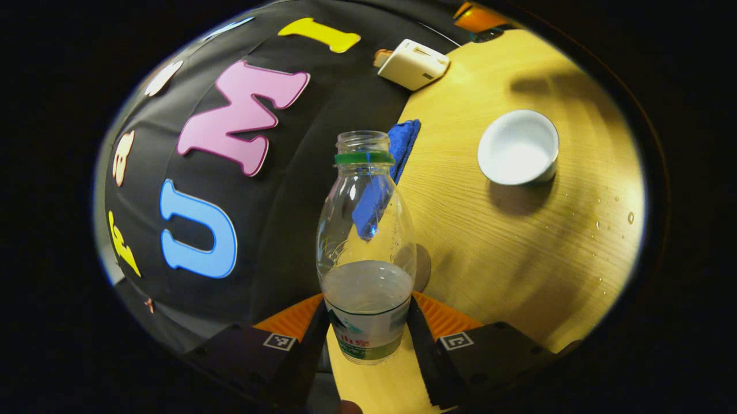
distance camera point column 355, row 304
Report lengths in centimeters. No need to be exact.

9

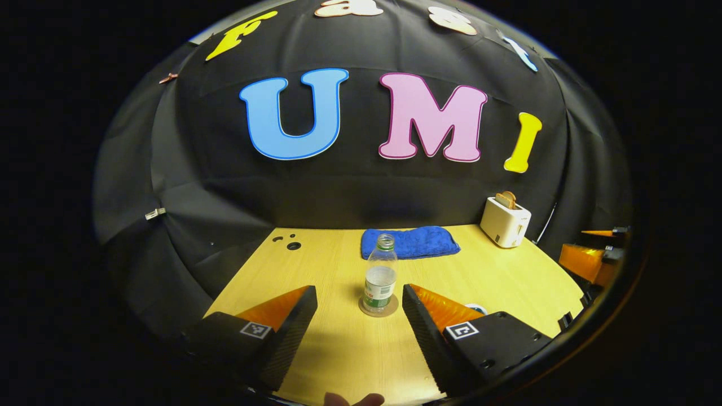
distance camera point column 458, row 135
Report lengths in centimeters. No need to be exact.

46

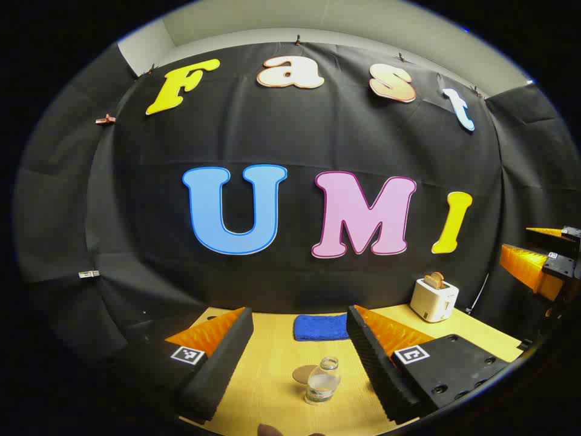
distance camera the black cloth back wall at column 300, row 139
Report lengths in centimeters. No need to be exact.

57

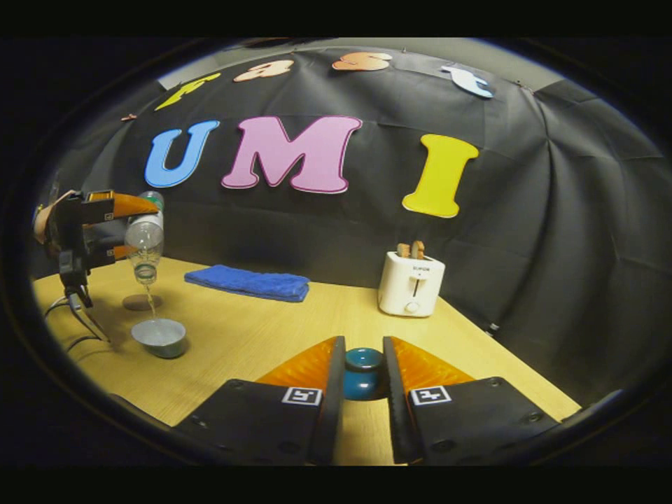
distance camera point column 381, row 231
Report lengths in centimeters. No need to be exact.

64

